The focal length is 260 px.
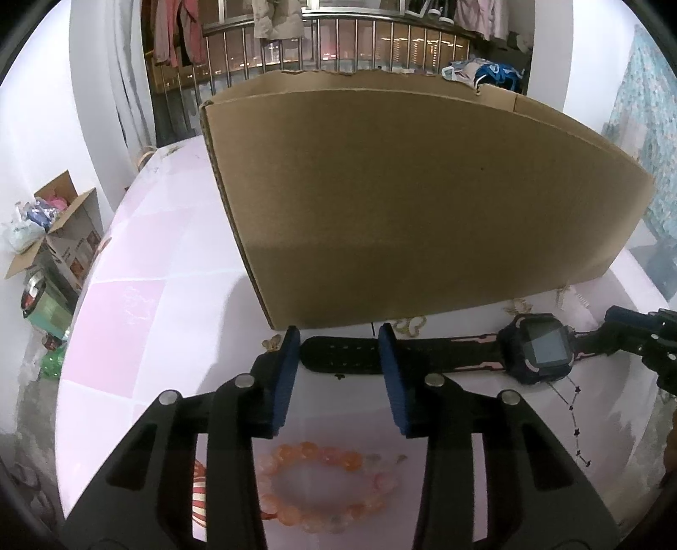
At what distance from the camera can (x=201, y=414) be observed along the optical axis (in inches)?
2.49

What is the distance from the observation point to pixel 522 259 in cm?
11.3

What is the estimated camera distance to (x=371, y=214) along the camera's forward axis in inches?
3.32

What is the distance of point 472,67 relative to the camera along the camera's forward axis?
1118mm

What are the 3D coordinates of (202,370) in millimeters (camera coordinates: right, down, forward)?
(-73, 54, 117)

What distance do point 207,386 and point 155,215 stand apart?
0.206m

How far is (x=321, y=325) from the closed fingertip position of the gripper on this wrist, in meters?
0.011

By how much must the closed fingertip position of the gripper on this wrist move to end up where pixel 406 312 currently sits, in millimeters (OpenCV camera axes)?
(35, -12, 3)

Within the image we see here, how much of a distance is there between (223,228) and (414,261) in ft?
0.531

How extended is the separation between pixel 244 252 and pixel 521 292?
163 mm

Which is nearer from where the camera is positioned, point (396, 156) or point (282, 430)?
point (396, 156)

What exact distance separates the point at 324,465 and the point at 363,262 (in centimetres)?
8.8

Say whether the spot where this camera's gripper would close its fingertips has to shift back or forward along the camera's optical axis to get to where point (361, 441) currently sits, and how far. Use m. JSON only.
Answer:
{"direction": "back", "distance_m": 0.036}

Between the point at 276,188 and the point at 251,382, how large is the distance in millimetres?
61

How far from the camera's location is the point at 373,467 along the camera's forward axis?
86 mm

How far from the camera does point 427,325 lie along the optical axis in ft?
0.445

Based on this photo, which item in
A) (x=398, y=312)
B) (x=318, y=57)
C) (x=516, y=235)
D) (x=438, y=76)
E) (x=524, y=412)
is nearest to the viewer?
(x=524, y=412)

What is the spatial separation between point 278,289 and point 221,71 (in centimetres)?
232.6

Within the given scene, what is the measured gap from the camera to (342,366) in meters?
0.118

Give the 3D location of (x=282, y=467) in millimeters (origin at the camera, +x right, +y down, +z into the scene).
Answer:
(-25, 84, 85)

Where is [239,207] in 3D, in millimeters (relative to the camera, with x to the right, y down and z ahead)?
(-32, -20, 77)

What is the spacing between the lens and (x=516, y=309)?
5.46 inches

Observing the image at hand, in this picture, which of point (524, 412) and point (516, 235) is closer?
point (524, 412)

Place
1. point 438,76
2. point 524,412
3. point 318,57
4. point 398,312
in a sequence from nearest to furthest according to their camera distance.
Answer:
point 524,412 < point 398,312 < point 438,76 < point 318,57

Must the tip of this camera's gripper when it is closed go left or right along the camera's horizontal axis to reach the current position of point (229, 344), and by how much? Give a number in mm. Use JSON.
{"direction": "left", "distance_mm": 60}

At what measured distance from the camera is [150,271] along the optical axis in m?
0.166
